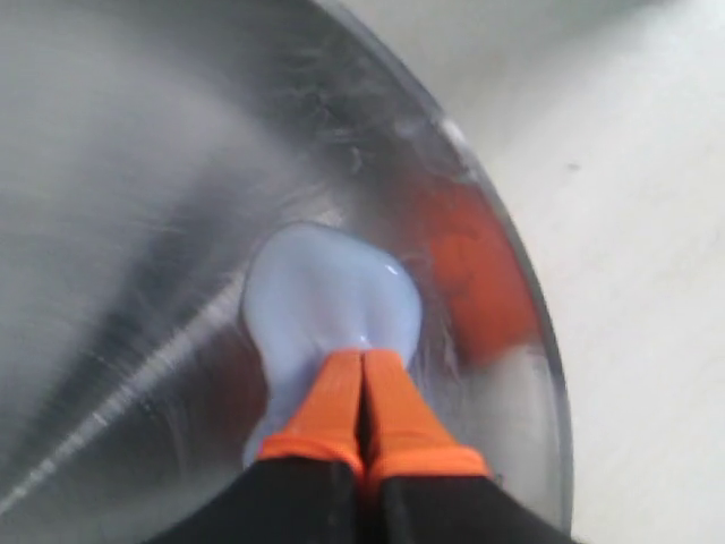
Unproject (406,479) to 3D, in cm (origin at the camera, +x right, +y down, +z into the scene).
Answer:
(0.6, 3.0, 7.2)

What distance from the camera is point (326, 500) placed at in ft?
0.218

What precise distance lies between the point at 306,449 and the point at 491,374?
6.9cm

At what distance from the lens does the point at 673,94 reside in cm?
14.7

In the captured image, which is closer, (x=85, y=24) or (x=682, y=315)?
(x=85, y=24)

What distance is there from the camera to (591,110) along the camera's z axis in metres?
0.140

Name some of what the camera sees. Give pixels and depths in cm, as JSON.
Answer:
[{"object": "plate", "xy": [137, 170], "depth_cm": 11.1}]

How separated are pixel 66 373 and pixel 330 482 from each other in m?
0.068

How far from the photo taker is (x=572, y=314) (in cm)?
14.5

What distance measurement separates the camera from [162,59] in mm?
110

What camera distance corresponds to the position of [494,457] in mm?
138

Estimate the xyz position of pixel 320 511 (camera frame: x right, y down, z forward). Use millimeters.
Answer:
(-5, 30, 64)

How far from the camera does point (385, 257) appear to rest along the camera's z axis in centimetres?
12.3

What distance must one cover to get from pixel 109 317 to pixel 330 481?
6.4 cm

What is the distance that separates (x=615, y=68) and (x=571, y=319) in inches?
2.53

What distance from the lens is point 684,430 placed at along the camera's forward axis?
160 millimetres

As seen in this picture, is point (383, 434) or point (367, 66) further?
point (367, 66)
